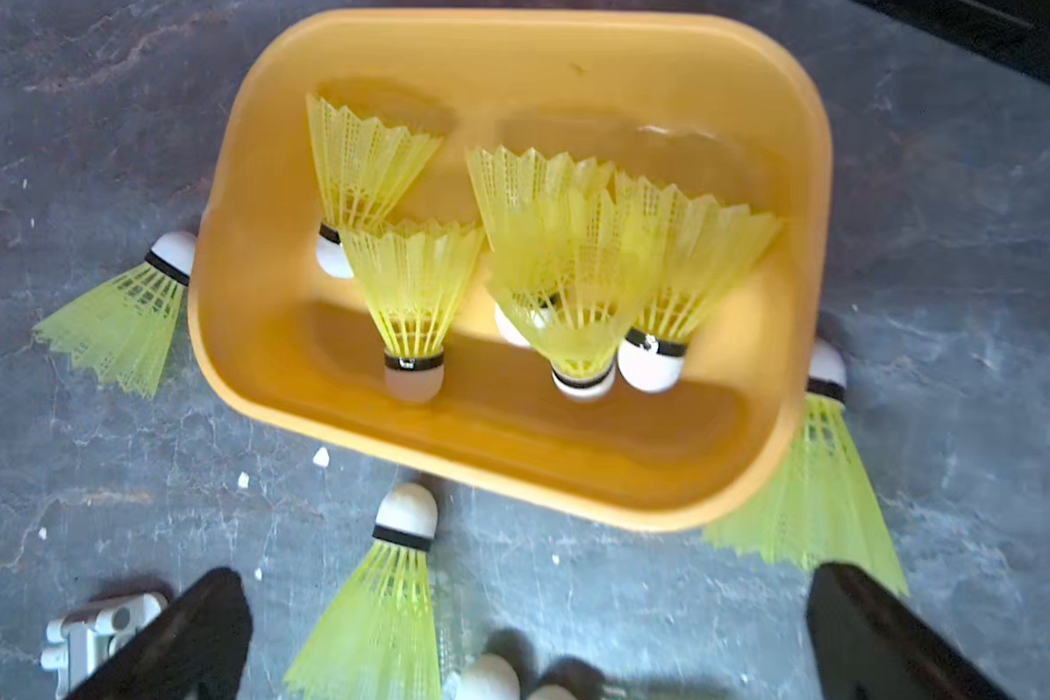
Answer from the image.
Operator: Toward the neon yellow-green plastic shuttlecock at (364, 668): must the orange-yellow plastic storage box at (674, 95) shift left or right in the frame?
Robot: left
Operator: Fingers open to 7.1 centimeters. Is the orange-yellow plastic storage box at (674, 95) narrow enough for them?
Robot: no
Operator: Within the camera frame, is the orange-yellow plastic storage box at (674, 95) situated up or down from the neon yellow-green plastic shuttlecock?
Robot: up
